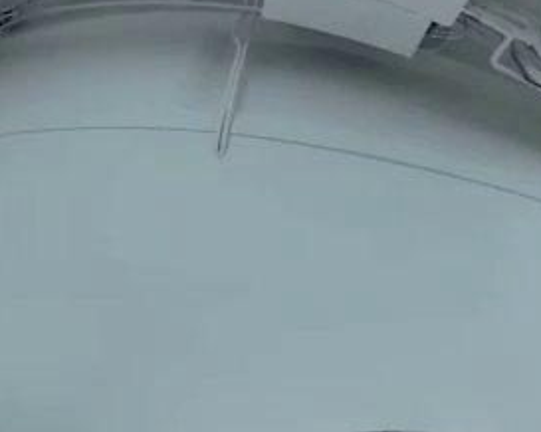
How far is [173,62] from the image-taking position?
153.2cm

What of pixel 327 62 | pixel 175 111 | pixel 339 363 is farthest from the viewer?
pixel 327 62

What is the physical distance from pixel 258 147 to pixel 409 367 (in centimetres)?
98.3

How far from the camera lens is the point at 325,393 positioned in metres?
0.74

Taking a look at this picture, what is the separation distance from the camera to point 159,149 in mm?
1211

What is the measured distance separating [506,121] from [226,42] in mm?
1778

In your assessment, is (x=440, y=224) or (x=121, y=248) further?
(x=440, y=224)

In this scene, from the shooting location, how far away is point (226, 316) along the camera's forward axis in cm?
87.0

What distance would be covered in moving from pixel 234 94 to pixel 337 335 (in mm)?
1082

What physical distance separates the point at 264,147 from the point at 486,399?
1260mm

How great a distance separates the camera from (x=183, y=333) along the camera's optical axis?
2.752ft

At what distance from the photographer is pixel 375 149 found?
128.9 cm

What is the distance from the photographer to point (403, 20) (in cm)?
133.9

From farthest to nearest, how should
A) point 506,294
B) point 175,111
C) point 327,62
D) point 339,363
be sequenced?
1. point 327,62
2. point 175,111
3. point 506,294
4. point 339,363

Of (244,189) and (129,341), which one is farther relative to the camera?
(244,189)

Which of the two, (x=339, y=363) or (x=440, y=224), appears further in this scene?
(x=440, y=224)

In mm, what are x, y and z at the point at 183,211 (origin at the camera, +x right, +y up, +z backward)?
(-291, 21, -1064)

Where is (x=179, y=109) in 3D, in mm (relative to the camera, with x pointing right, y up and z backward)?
(-390, 445, -1335)

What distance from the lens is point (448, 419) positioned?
67.3 cm

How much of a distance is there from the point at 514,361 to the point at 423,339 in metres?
0.42

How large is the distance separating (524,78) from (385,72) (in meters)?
0.80

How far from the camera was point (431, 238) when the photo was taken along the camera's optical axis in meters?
1.05

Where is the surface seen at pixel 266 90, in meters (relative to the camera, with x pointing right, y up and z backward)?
(-0.038, 0.591, -1.465)
